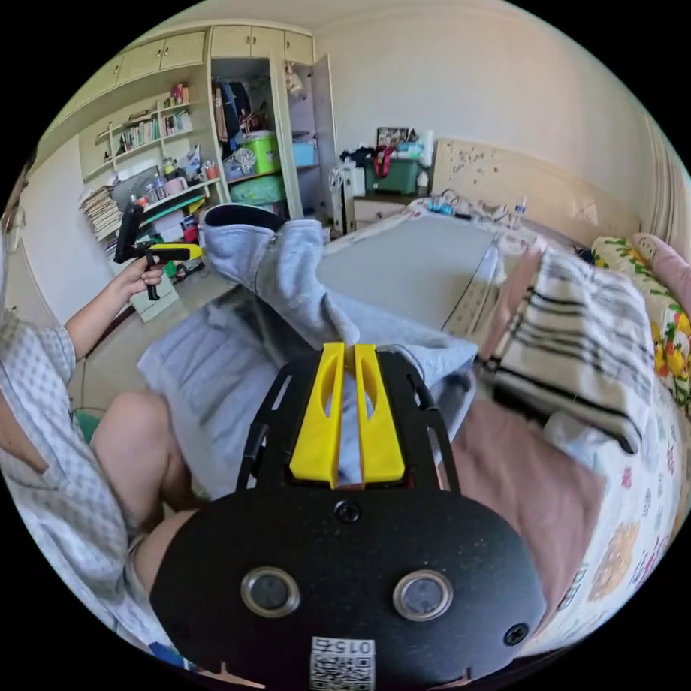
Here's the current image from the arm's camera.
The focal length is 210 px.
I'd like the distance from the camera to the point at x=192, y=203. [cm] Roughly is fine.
223

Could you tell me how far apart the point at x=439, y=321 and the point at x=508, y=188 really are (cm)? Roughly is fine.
262

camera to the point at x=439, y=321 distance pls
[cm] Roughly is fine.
59

